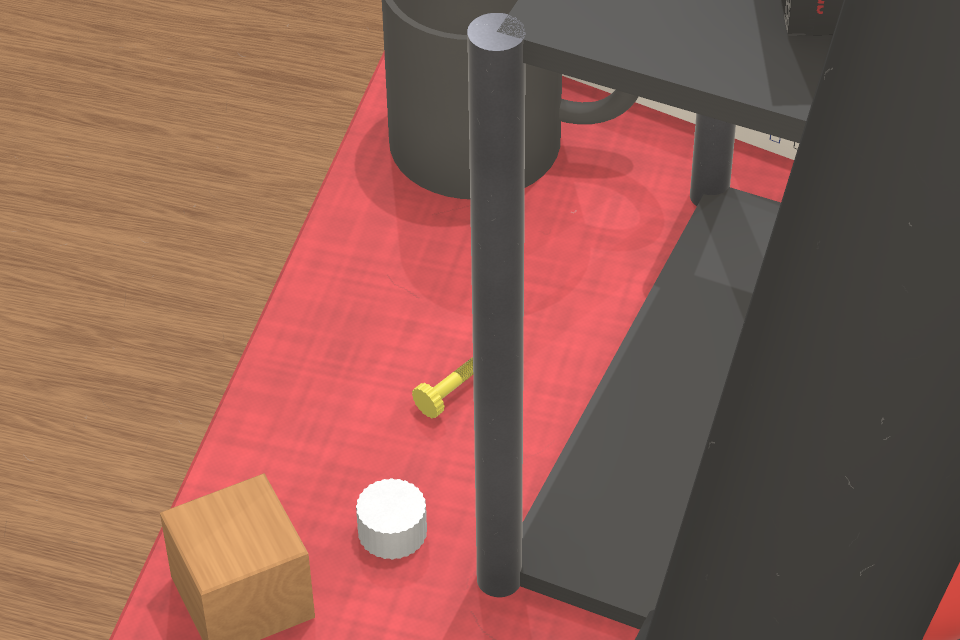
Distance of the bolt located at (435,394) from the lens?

0.930 meters from the camera.

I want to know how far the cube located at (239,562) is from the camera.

It's roughly 0.840 meters from the lens.

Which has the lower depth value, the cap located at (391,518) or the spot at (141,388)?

I'd say the cap located at (391,518).

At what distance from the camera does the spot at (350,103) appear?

Somewhere near 2.234 meters.

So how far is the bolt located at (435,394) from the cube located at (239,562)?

I get 0.127 meters.

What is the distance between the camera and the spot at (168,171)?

It's roughly 2.173 meters from the lens.

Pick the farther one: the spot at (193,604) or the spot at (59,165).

My answer is the spot at (59,165).

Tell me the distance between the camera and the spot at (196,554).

0.842 meters, roughly.

